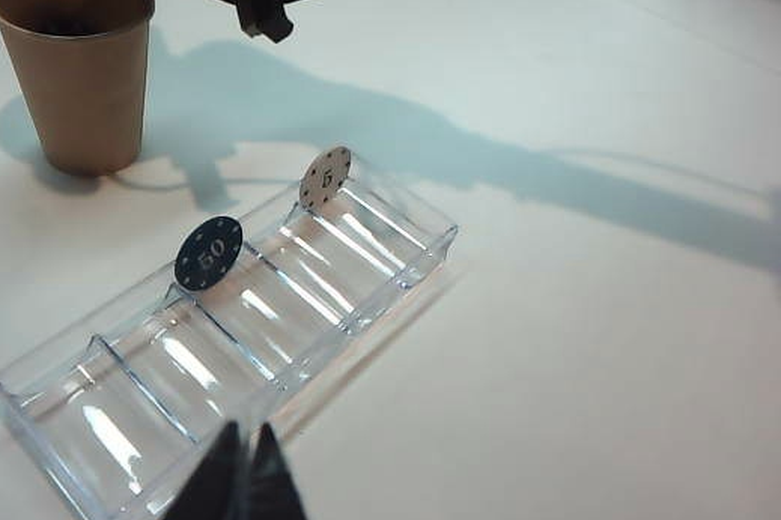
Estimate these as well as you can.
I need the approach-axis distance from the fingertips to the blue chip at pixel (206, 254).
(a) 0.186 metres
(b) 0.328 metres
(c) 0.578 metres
a
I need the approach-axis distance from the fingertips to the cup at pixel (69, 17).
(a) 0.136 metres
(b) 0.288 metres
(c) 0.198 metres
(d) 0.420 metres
b
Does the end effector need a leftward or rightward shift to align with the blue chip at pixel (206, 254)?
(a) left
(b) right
a
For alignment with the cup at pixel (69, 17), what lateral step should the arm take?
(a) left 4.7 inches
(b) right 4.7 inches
a
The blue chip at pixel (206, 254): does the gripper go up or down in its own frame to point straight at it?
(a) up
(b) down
b
